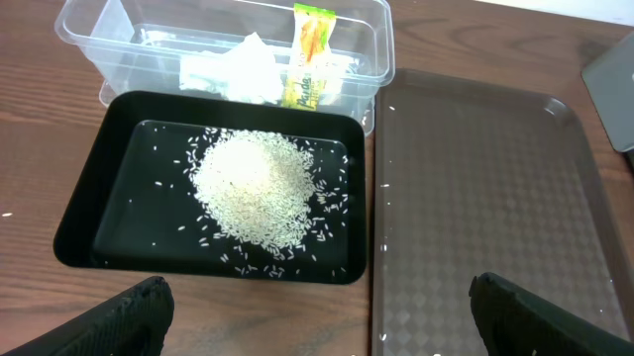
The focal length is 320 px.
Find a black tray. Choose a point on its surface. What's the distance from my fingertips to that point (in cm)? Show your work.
Where the fingertips would meet: pixel (316, 292), depth: about 9.5 cm
Black tray: pixel (126, 214), depth: about 32.4 cm
Forward = object depth - fingertip depth = 32.4 - 9.5 = 22.9 cm
Right of the fingertips: about -19.5 cm
Down from the fingertips: about 0.2 cm
Distance = sqrt(forward^2 + right^2 + down^2) = sqrt(22.9^2 + (-19.5)^2 + 0.2^2) = 30.1 cm
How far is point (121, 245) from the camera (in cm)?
31.1
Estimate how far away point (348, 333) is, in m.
0.311
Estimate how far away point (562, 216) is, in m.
0.398
